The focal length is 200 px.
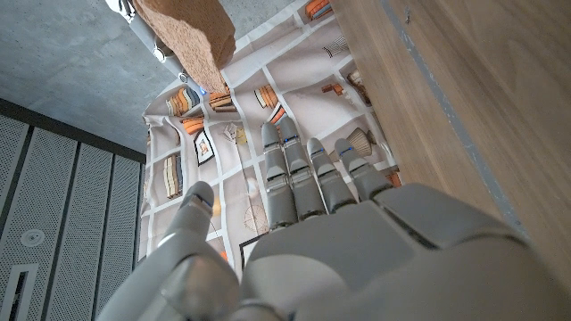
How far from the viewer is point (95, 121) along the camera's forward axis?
1185mm

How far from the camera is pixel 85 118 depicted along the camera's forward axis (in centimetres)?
115.1

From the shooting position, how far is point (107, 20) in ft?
2.533

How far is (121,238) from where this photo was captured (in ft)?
4.043

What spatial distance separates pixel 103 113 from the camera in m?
1.153

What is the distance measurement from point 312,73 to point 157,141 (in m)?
0.681

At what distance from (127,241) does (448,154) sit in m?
1.615

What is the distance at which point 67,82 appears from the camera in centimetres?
94.2

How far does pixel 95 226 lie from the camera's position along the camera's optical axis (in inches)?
44.51

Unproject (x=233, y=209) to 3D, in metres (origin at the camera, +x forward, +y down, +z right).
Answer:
(0.594, 0.121, -0.143)

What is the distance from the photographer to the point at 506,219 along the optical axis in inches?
8.15

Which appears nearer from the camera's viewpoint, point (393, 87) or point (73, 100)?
point (393, 87)

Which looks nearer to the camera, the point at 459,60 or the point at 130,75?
the point at 459,60

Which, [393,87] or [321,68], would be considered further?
[321,68]

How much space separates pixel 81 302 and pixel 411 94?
61.35 inches

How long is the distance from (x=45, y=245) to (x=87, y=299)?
313mm

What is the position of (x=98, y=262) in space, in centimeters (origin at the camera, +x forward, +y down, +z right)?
(109.6, 49.1, -100.8)

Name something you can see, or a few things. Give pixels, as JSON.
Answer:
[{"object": "wrap", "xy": [182, 36]}]
